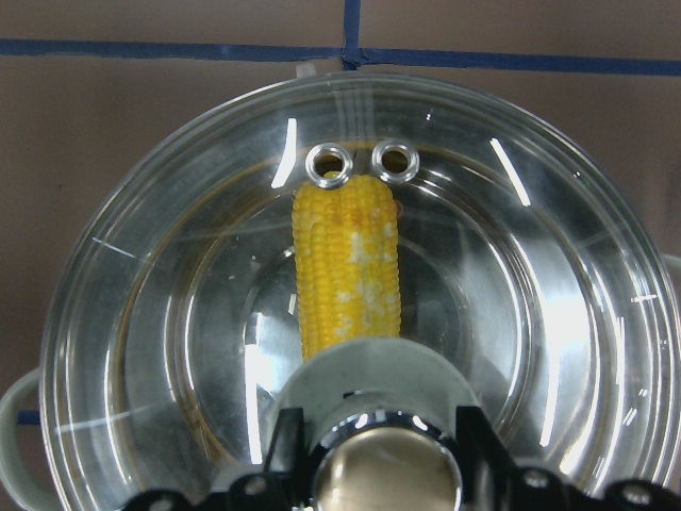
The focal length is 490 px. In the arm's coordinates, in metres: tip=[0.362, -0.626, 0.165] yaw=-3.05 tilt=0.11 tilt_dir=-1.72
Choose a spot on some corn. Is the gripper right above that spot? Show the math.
Corn: pixel (346, 224)
Going straight down, the gripper lands at: (379, 433)
Offset right in the picture ≈ -0.007 m
Offset up in the picture ≈ 0.071 m
Picture right, in the arm's axes = (cos(yaw), sin(yaw)) = (cos(-3.05), sin(-3.05)) = (-0.996, -0.091)
Picture up, in the arm's axes = (-sin(yaw), cos(yaw)) = (0.091, -0.996)
Move = offset right × picture right + offset up × picture up = -0.007 × (-0.996, -0.091) + 0.071 × (0.091, -0.996) = (0.013, -0.070) m
Goal = tip + move = (0.362, -0.626) + (0.013, -0.070) = (0.375, -0.696) m
Length of the move = √(0.013² + (-0.070)²) = 0.071 m
Lined up (within 0.02 m)? 0.071 ≥ 0.02, so no
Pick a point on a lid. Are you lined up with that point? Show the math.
Lid: pixel (535, 281)
Going straight down, the gripper lands at: (379, 433)
Offset right in the picture ≈ 0.076 m
Offset up in the picture ≈ 0.043 m
Picture right, in the arm's axes = (cos(yaw), sin(yaw)) = (cos(-3.05), sin(-3.05)) = (-0.996, -0.091)
Picture up, in the arm's axes = (-sin(yaw), cos(yaw)) = (0.091, -0.996)
Move = offset right × picture right + offset up × picture up = 0.076 × (-0.996, -0.091) + 0.043 × (0.091, -0.996) = (-0.072, -0.050) m
Goal = tip + move = (0.362, -0.626) + (-0.072, -0.050) = (0.290, -0.676) m
Length of the move = √((-0.072)² + (-0.050)²) = 0.088 m
Lined up (within 0.02 m)? 0.088 ≥ 0.02, so no
